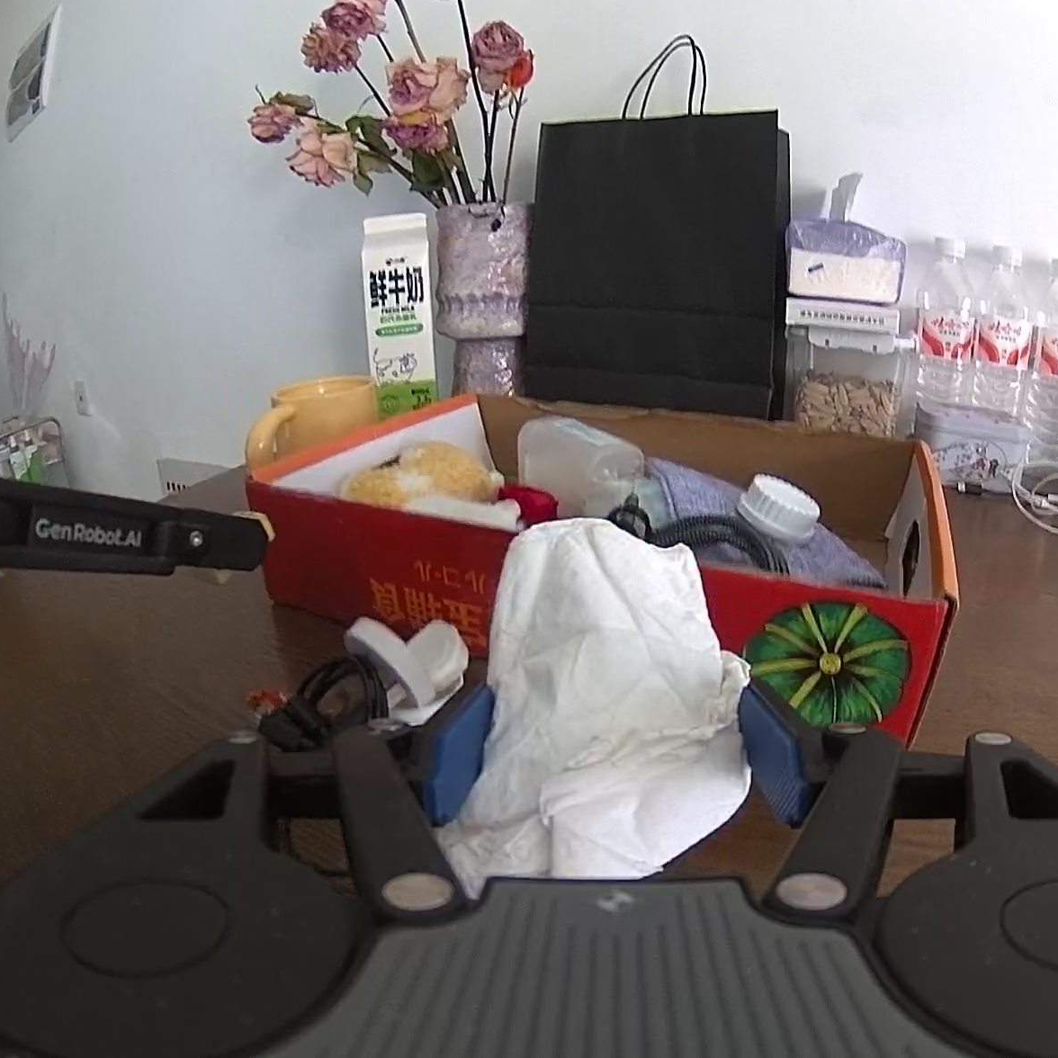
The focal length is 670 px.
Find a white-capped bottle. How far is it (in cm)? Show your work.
Pixel: (779, 506)
Edges: (748, 487), (811, 536)
Apparent size = √((811 − 748)² + (536 − 487)²) = 80 px
Physical size ≈ 3.9 cm
Distance = focal length × physical size ÷ apparent size = 670 × 3.9 ÷ 80 = 32.7 cm
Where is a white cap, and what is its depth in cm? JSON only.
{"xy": [410, 654], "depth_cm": 22.9}
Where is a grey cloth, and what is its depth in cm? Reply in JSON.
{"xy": [829, 559], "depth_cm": 29.9}
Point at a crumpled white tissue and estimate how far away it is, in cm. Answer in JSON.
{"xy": [608, 690], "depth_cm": 13.7}
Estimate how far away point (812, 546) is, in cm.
31.5
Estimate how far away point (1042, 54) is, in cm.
45.3
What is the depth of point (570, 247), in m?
0.623
